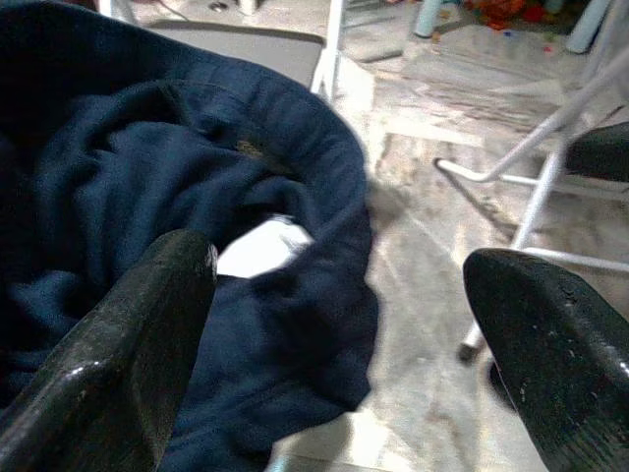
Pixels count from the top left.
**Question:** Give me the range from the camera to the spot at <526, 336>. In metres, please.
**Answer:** 0.075 m

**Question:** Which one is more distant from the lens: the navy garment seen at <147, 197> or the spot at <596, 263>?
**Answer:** the spot at <596, 263>

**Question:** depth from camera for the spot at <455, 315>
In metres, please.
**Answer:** 0.809 m

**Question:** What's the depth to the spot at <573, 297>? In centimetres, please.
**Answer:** 6.7 cm

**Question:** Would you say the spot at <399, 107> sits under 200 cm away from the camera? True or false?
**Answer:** true

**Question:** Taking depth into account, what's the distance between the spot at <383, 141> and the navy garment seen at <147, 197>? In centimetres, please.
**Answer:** 103.7 cm

